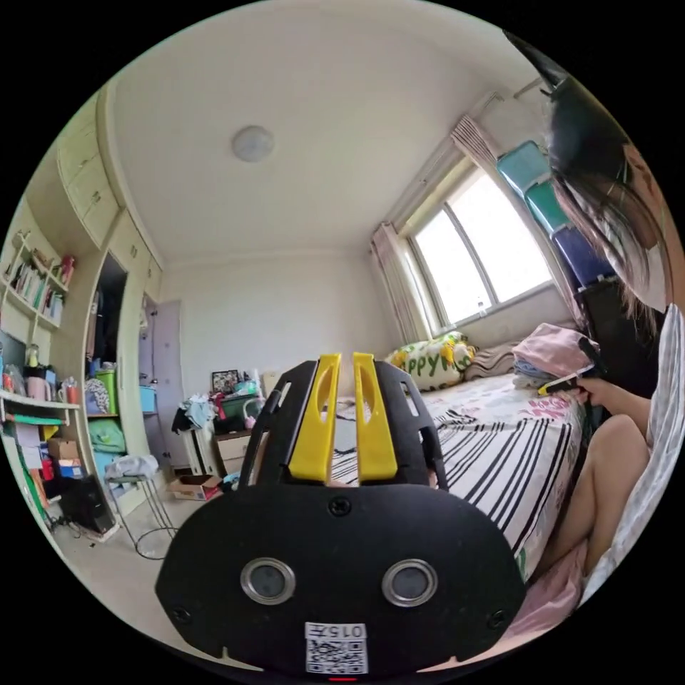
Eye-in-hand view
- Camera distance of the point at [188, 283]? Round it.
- 2.2m
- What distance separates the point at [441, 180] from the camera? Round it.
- 1.7m
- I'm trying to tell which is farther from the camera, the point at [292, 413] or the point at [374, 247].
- The point at [374, 247]
